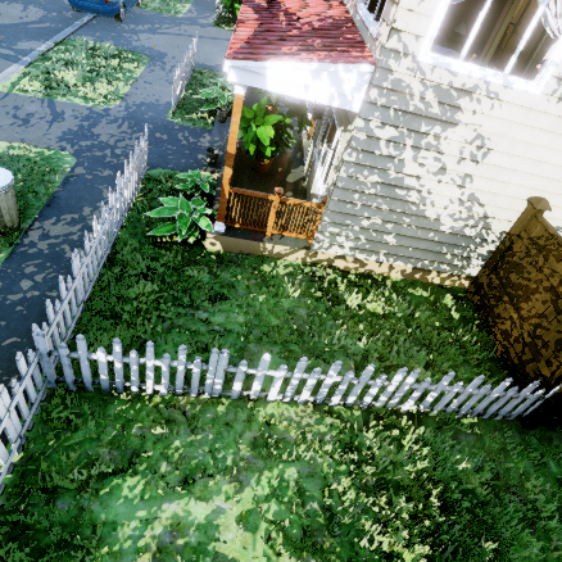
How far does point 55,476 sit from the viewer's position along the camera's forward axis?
489 cm

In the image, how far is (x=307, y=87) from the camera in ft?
18.7

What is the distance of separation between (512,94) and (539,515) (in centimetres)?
598

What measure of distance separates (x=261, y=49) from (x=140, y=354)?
468cm

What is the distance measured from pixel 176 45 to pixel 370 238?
12462 mm

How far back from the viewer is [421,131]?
610cm

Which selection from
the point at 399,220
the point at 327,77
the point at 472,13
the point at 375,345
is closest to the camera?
the point at 327,77

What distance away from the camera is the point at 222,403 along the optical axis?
5800mm

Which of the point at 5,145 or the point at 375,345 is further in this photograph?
the point at 5,145

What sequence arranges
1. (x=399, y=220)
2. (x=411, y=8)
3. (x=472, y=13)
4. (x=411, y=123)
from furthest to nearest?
(x=472, y=13)
(x=399, y=220)
(x=411, y=123)
(x=411, y=8)

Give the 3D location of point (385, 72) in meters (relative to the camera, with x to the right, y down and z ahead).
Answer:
(1.49, -2.95, 5.49)

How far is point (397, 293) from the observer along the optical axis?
8111mm

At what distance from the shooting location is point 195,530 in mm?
4770

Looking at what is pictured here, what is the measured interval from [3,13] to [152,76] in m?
5.89

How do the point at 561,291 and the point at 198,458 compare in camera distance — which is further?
the point at 561,291

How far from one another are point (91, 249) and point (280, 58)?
12.6ft

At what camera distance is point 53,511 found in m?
4.72

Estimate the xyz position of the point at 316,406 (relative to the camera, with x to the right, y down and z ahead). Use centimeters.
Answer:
(54, 176, 596)

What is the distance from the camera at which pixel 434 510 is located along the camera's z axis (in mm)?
5359

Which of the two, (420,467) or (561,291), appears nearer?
(420,467)

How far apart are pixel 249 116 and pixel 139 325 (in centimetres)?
435

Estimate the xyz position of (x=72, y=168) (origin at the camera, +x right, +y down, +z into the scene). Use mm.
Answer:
(-4301, -2382, 8859)

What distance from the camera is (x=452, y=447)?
19.9ft
